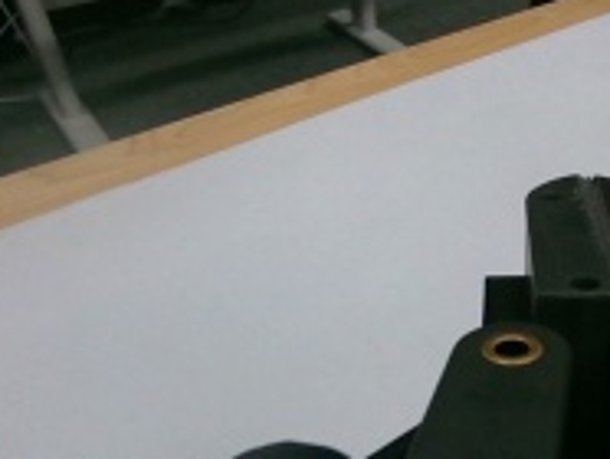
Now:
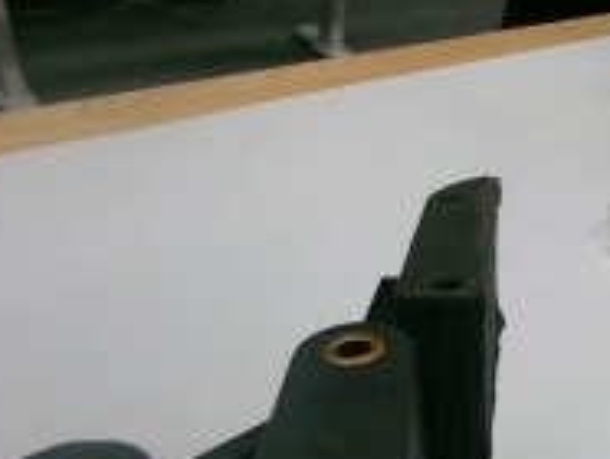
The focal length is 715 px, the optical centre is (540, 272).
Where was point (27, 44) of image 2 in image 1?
[77, 61]
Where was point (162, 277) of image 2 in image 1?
[224, 320]
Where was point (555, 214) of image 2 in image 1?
hidden
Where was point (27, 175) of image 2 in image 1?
[86, 226]
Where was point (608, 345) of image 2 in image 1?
out of view
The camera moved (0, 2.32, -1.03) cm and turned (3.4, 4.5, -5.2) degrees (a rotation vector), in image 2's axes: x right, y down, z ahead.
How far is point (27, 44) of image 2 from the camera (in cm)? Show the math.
In image 1: (77, 61)
Lens distortion: too large to triangulate
Estimated depth ≈ 172.9 cm
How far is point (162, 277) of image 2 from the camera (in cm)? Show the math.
In image 1: (224, 320)
Lens distortion: small
With the camera's turn undone = (224, 320) rotated by (-3.4, -4.5, 5.2) degrees = (147, 333)
Disparity in y = 333 - 277 = 56 px
Pixels from centre = 333 - 272 = 61 px
Depth = (focal length · move down - pixels from centre · move ahead) / disparity = (715 · 2.32 - 61 · (-1.03)) / 56 = (1658.8 - (-62.83)) / 56 = 1721.63 / 56 = 30.7 cm
